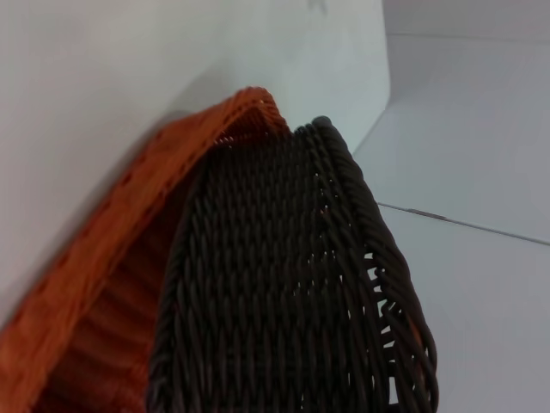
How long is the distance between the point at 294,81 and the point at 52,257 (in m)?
0.322

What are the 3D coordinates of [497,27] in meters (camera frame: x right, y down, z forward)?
(0.327, -0.272, 0.794)

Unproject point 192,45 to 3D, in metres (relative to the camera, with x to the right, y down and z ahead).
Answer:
(-0.074, -0.135, 0.436)

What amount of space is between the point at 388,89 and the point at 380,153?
12.4cm

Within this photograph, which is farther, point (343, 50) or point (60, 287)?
point (343, 50)

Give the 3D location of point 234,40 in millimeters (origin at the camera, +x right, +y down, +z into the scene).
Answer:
(-43, -154, 479)

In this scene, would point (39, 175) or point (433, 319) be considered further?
point (433, 319)

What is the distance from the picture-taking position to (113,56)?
1.234ft

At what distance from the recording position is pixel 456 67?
78.4cm

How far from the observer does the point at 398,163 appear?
702 millimetres

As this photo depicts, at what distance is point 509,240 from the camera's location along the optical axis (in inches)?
22.79

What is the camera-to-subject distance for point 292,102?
1.912 ft

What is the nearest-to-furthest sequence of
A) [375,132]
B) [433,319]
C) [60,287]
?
[60,287] < [433,319] < [375,132]

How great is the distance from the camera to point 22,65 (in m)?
0.324

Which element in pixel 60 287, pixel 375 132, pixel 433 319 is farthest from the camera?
pixel 375 132

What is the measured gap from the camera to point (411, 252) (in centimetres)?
60.2

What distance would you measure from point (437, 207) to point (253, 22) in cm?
31.0

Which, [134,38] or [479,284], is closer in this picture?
[134,38]

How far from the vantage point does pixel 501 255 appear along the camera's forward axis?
570 mm

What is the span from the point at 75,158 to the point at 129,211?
0.075 meters

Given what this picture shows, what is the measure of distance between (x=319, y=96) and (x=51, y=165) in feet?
1.168

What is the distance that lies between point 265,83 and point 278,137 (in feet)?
0.546

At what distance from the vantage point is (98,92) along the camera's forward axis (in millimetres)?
372
